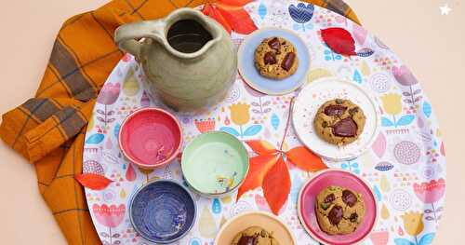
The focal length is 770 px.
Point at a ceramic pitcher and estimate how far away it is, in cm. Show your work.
Pixel: (182, 58)
Edge pixels: (122, 25), (230, 85)
Apparent span = sqrt((230 - 122)^2 + (85 - 25)^2) = 124 px
Real span: about 14.9 cm
Distance from the camera = focal length * real span / apparent span = 770 * 14.9 / 124 = 92.5 cm
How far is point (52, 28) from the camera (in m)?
1.14
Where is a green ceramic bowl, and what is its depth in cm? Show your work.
Pixel: (215, 164)
Edge pixels: (184, 175), (246, 151)
Apparent span = sqrt((246 - 184)^2 + (175 - 151)^2) = 66 px
Real span: about 8.8 cm
Distance from the camera = focal length * real span / apparent span = 770 * 8.8 / 66 = 102.7 cm
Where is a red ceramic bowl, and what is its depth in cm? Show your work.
Pixel: (150, 137)
Edge pixels: (119, 141), (181, 134)
Apparent span = sqrt((181 - 119)^2 + (141 - 134)^2) = 62 px
Real span: about 8.3 cm
Distance from the camera = focal length * real span / apparent span = 770 * 8.3 / 62 = 103.1 cm
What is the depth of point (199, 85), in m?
0.94
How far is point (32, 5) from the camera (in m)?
1.15
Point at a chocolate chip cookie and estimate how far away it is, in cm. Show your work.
Pixel: (339, 121)
Edge pixels: (313, 122), (365, 121)
Apparent span = sqrt((365 - 313)^2 + (122 - 121)^2) = 52 px
Real span: about 6.7 cm
Distance from the camera = focal length * real span / apparent span = 770 * 6.7 / 52 = 99.2 cm
